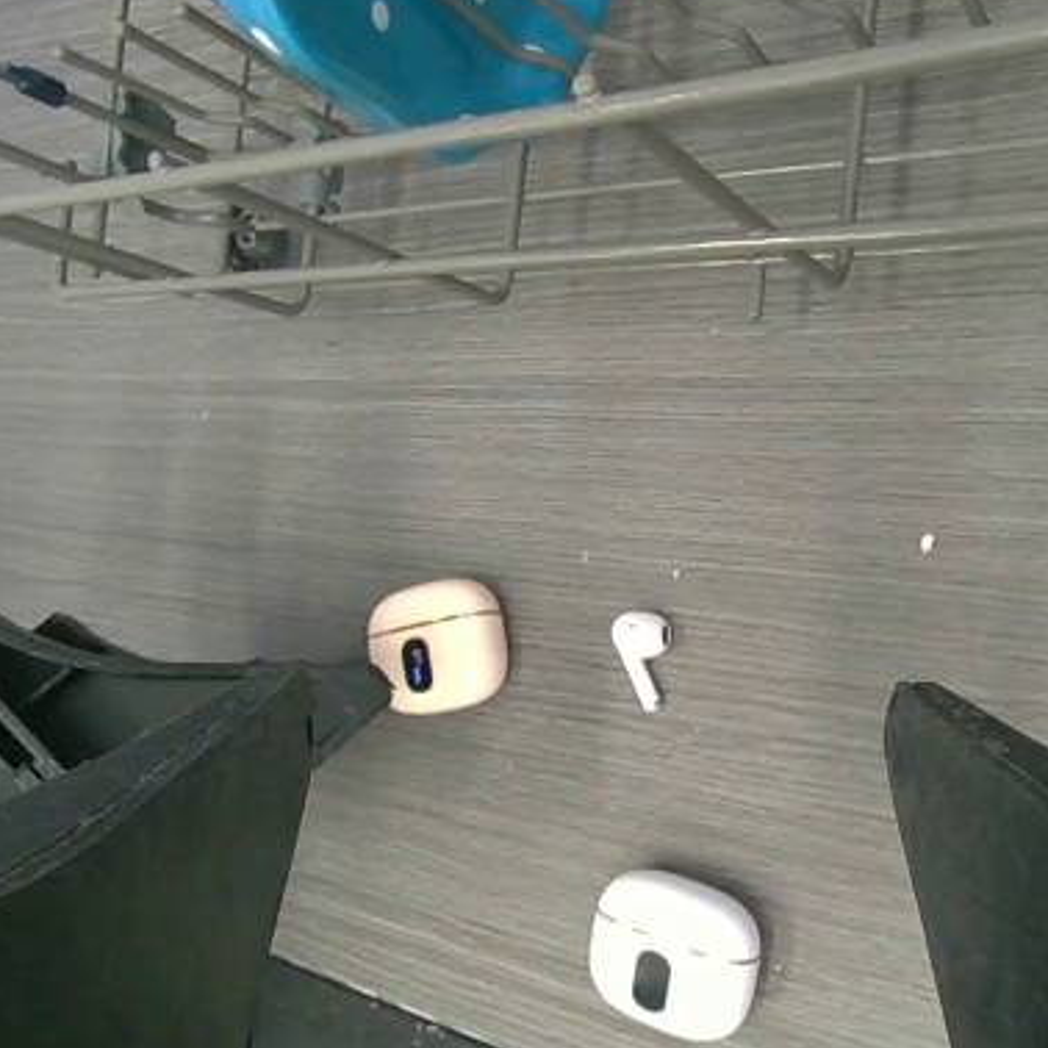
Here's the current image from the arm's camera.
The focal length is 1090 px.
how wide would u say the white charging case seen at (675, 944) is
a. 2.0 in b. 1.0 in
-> a
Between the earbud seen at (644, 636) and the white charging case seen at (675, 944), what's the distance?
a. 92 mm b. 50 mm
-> a
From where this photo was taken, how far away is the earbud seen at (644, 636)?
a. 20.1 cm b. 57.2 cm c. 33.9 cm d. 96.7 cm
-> c
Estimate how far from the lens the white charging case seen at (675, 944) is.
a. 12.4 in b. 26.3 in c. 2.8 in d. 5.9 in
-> a
